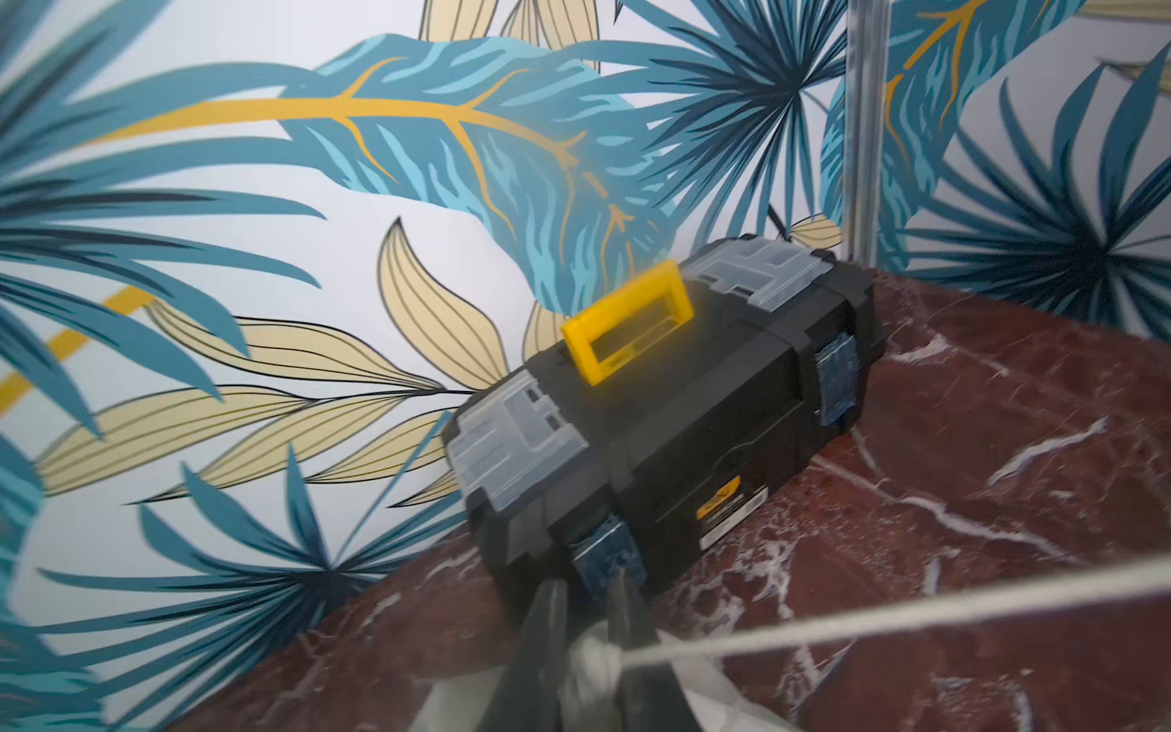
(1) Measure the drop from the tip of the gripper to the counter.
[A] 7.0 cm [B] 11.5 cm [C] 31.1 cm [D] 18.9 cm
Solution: [C]
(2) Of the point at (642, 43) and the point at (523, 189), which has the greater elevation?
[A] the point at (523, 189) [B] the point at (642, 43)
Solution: [B]
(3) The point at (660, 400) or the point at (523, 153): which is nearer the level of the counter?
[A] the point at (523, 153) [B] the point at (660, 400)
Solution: [B]
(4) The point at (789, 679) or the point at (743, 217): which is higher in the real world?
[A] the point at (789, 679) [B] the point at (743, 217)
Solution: [B]
